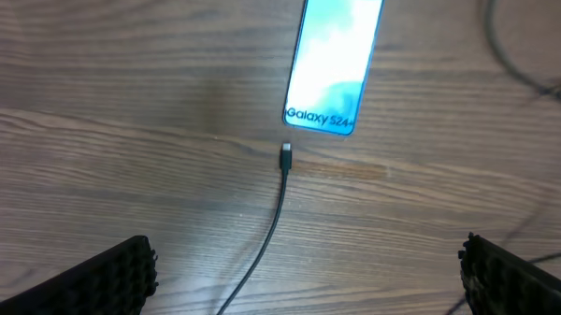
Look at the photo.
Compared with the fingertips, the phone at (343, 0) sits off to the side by 42 mm to the right.
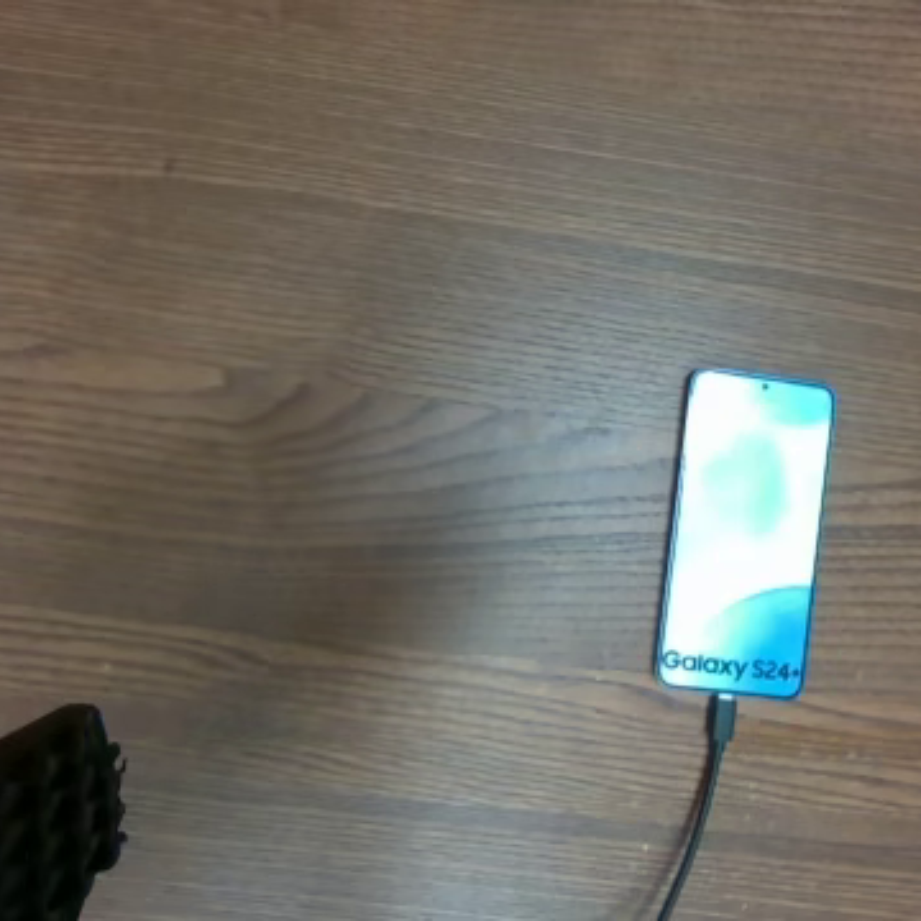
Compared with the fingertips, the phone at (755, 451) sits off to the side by 119 mm to the right.
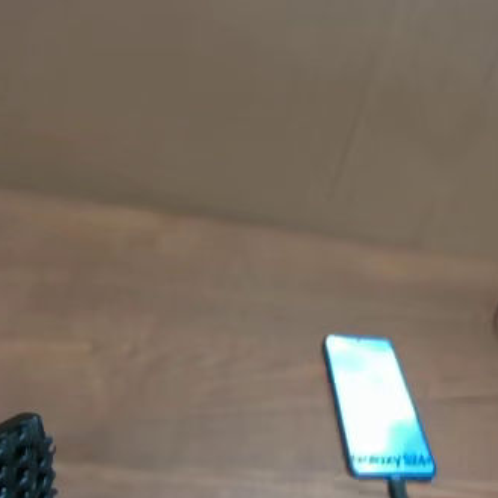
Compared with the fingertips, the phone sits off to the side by 84 mm to the right.
